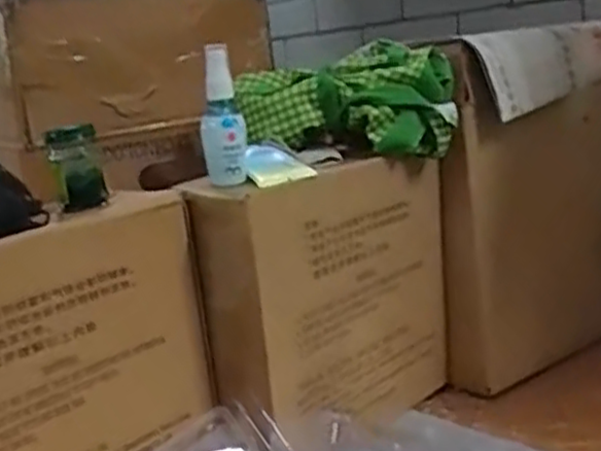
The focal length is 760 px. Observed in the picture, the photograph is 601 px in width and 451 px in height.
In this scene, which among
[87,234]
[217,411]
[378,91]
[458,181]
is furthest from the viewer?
[458,181]

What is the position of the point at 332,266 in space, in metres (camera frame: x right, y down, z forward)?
(0.029, 0.037, 0.693)

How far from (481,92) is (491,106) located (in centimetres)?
1.9

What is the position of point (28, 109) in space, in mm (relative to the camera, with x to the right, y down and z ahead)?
(-283, -120, 772)

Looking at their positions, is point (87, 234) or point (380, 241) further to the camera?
point (380, 241)

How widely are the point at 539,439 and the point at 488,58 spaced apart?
0.380 meters

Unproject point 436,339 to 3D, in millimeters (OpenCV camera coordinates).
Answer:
(146, 122, 821)

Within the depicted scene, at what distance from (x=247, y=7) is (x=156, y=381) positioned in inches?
18.46

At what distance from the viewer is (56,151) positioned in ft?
1.962

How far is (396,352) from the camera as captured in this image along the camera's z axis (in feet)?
2.555

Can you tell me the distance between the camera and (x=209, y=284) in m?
0.654

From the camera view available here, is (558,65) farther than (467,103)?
Yes

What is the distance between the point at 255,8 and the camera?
90.0cm

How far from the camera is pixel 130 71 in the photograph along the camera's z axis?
87.1cm

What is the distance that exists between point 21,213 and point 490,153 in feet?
1.570

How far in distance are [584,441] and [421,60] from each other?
1.328 feet

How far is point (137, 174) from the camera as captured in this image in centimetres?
83.7

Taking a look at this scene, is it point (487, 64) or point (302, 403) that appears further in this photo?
point (487, 64)

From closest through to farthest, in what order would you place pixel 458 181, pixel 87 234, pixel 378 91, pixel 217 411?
pixel 87 234
pixel 217 411
pixel 378 91
pixel 458 181

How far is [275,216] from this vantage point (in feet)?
2.049

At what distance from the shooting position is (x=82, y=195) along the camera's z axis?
2.008 feet

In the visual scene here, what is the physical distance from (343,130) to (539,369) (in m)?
0.368

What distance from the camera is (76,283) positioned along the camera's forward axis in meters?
0.566
